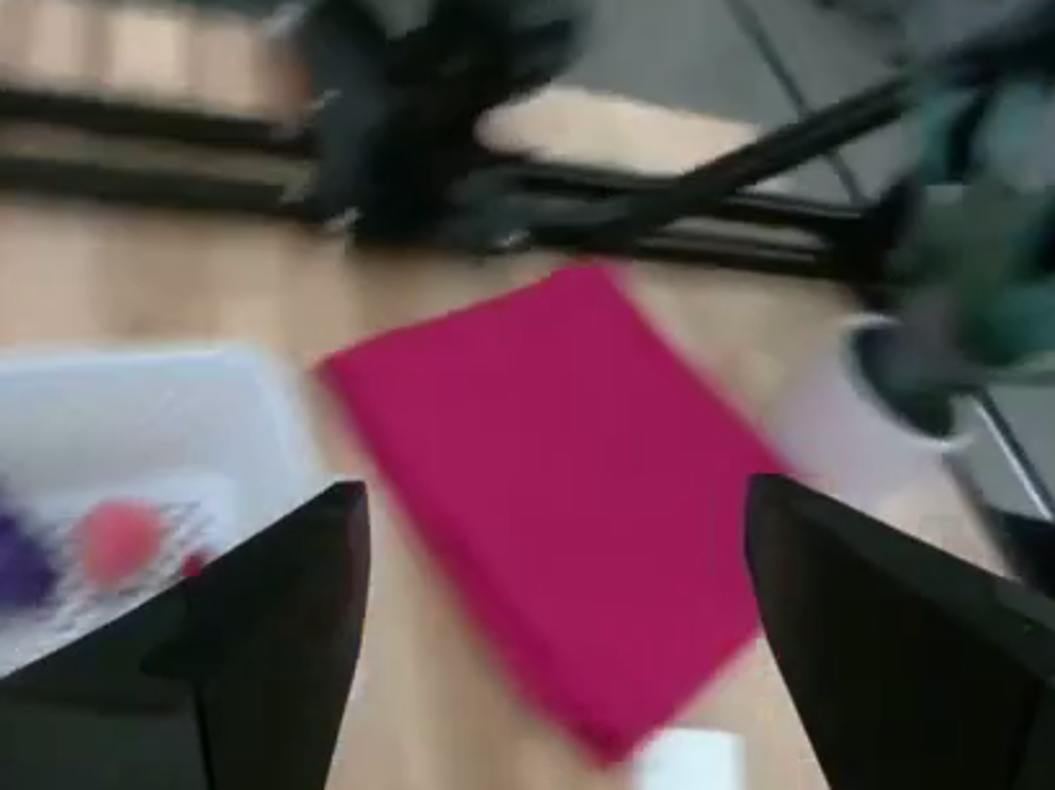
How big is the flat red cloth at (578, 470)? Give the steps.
Real size ≈ 23.1 cm
Opposite edges: (472, 308), (713, 676)
Size in the image = √((713 − 472)² + (676 − 308)²) = 440 px
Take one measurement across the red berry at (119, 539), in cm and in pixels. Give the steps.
Real size ≈ 2.9 cm
Opposite edges: (102, 505), (136, 572)
Size in the image = √((136 − 102)² + (572 − 505)²) = 75 px
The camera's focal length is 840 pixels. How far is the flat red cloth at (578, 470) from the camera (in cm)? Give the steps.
Distance from the camera = focal length × real size / size in the image = 840 × 23.1 / 440 = 44.1 cm
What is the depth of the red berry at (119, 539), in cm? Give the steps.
Distance from the camera = focal length × real size / size in the image = 840 × 2.9 / 75 = 32.5 cm
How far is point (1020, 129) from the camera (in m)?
0.41
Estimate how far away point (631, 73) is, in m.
2.47
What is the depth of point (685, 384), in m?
0.51
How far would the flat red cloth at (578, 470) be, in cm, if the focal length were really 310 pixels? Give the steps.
Distance from the camera = focal length × real size / size in the image = 310 × 23.1 / 440 = 16.3 cm
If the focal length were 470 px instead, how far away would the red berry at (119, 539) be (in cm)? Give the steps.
Distance from the camera = focal length × real size / size in the image = 470 × 2.9 / 75 = 18.2 cm
